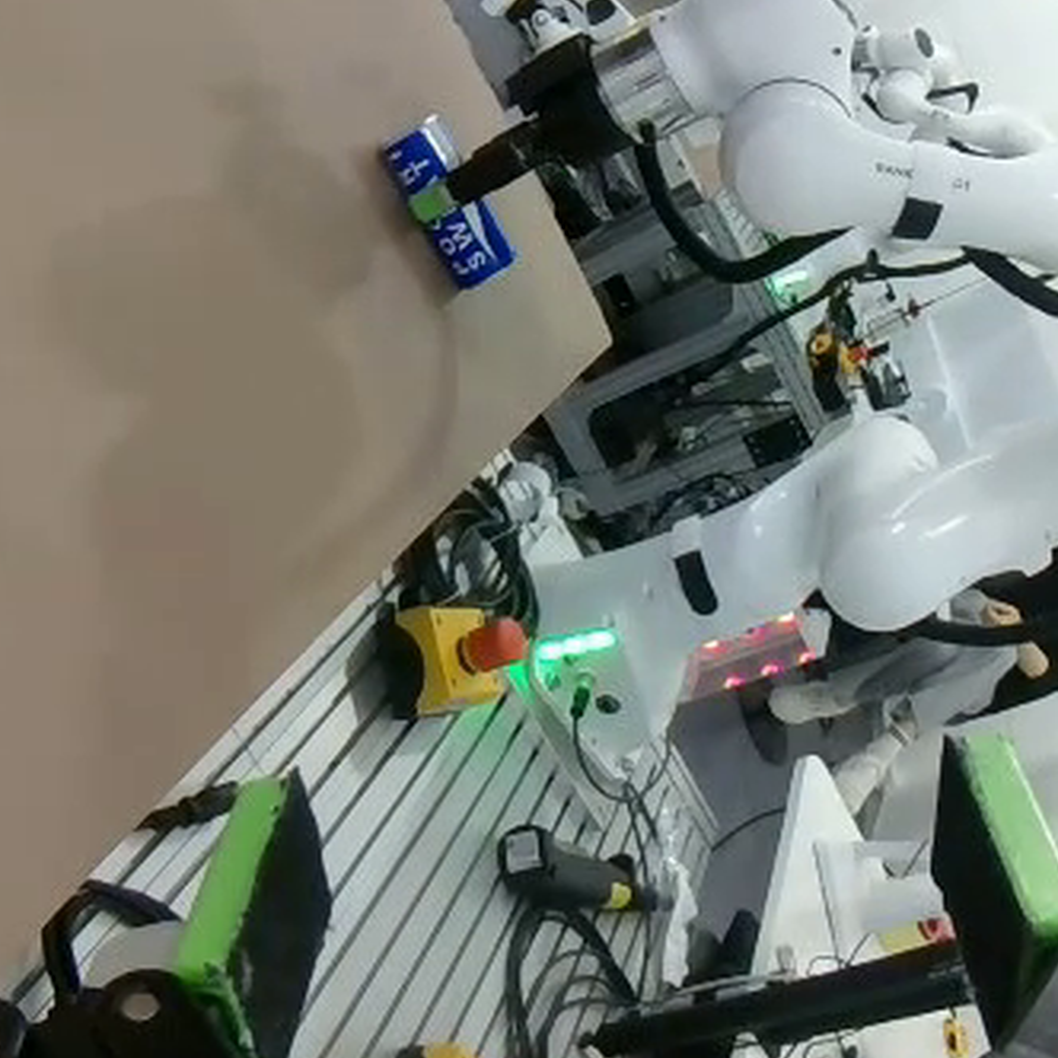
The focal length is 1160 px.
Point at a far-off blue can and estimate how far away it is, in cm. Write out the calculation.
Position in the image: (473, 243)
Opposite edges: (409, 136), (488, 278)
Apparent size = √((488 − 409)² + (278 − 136)²) = 162 px
True size ≈ 12.8 cm
Distance = focal length × true size / apparent size = 1160 × 12.8 / 162 = 91.7 cm
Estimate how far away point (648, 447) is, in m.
3.123
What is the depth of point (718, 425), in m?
2.993
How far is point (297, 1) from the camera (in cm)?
83.4
